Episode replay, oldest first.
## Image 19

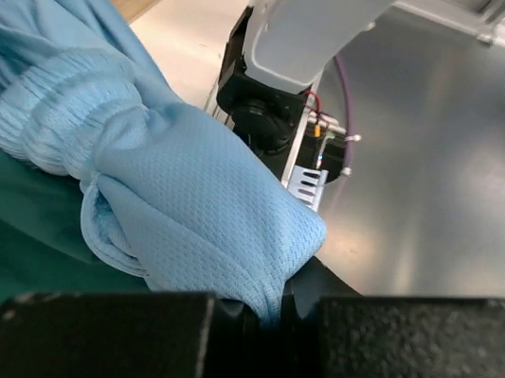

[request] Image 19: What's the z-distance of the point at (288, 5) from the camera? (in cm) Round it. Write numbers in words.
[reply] nineteen centimetres
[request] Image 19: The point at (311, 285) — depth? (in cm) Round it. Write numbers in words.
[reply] eight centimetres
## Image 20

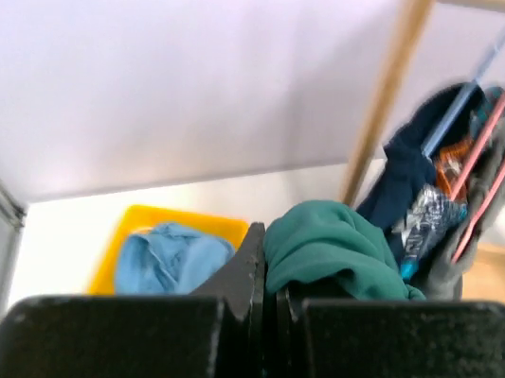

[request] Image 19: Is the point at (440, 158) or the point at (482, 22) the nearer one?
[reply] the point at (440, 158)
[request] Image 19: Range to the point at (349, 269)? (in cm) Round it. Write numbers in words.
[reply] thirty-nine centimetres
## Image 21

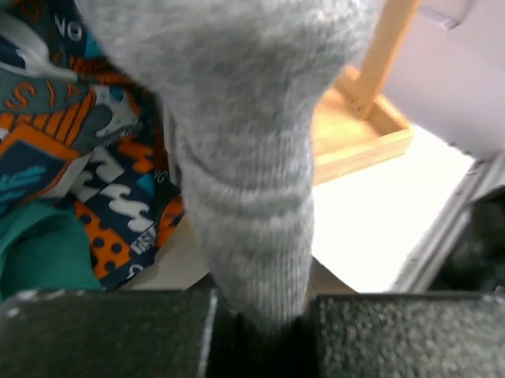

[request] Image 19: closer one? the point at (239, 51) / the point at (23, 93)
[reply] the point at (23, 93)
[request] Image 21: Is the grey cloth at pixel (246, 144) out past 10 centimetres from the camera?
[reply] no
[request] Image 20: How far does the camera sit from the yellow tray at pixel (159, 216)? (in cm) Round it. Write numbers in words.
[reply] seventy-six centimetres
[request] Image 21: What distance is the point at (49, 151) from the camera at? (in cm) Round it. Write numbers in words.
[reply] thirty centimetres
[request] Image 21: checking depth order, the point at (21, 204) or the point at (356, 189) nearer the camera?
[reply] the point at (21, 204)
